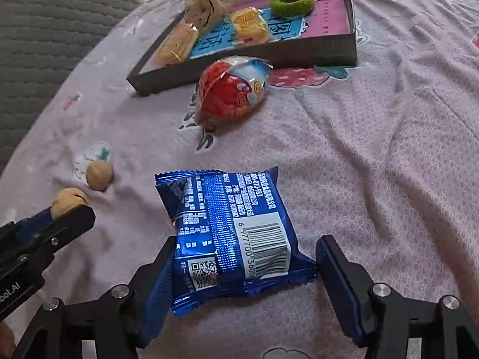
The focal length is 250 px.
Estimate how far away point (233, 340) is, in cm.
11.3
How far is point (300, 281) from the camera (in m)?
0.122
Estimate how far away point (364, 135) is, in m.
0.158
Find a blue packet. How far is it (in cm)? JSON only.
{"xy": [237, 240], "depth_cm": 10.3}
